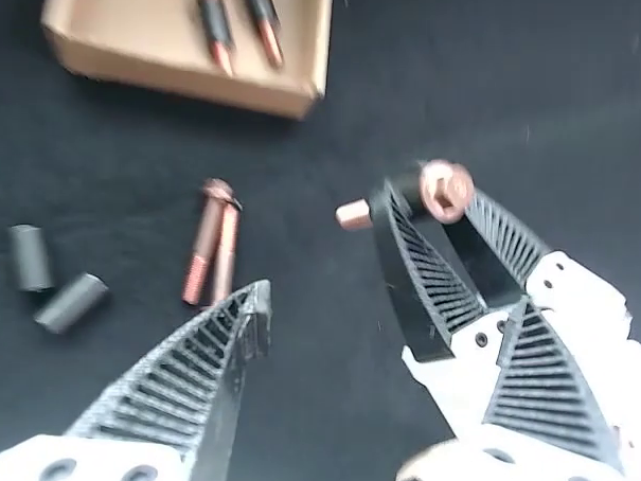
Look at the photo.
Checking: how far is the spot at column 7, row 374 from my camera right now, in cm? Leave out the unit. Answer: 25.6
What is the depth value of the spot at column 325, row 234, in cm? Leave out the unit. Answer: 31.8
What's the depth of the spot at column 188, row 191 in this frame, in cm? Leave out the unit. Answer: 30.0
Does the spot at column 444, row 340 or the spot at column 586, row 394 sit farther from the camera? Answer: spot at column 444, row 340
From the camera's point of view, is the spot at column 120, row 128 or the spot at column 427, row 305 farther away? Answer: spot at column 120, row 128
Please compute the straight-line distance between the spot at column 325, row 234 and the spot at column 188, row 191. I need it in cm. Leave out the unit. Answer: 9.3
